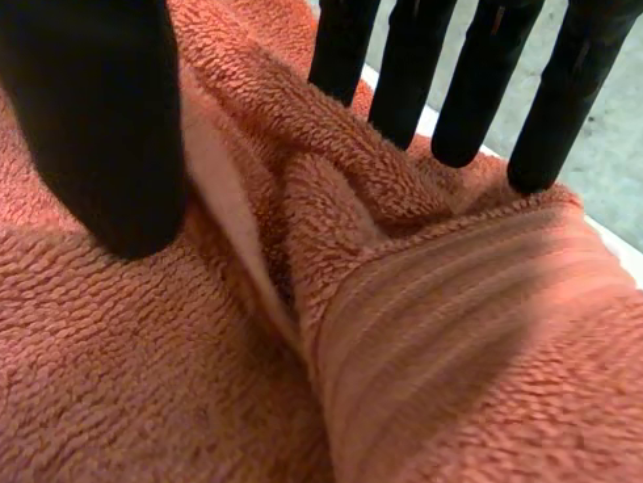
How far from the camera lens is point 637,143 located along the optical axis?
0.466 meters

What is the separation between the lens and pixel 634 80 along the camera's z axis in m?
0.458

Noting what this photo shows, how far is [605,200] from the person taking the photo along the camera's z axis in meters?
0.490

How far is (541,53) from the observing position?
0.500 metres

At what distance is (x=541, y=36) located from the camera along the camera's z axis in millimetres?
502

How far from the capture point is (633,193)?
0.476 m

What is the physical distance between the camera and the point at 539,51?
0.501 m
